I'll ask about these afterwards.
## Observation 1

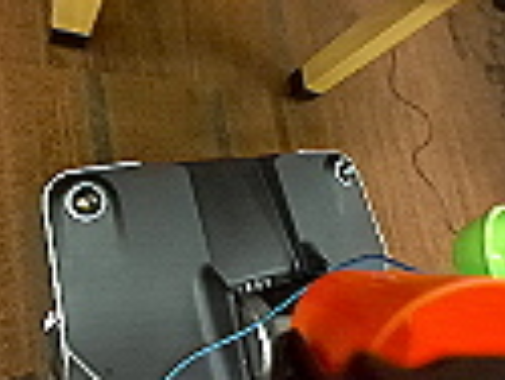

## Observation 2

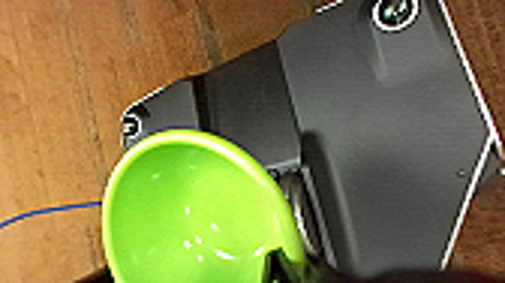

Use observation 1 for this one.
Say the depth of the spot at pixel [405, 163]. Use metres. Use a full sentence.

The camera sees the spot at pixel [405, 163] at a depth of 1.490 m.

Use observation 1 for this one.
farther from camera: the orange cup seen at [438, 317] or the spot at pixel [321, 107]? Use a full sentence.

Ranking the orange cup seen at [438, 317] and the spot at pixel [321, 107] by depth, the farther comes out as the spot at pixel [321, 107].

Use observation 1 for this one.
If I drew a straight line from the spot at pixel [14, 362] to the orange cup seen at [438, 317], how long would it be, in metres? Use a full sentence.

The spot at pixel [14, 362] and the orange cup seen at [438, 317] are 0.778 m apart.

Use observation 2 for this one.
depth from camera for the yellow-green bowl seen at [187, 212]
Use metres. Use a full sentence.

The distance between the camera and the yellow-green bowl seen at [187, 212] comes out to 0.162 m.

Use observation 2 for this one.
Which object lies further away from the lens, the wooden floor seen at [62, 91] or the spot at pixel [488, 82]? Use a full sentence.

Of the pair the wooden floor seen at [62, 91] and the spot at pixel [488, 82], the one farther out is the wooden floor seen at [62, 91].

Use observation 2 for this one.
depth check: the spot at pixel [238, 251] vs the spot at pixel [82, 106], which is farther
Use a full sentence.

Between the spot at pixel [238, 251] and the spot at pixel [82, 106], the one lying at greater depth is the spot at pixel [82, 106].

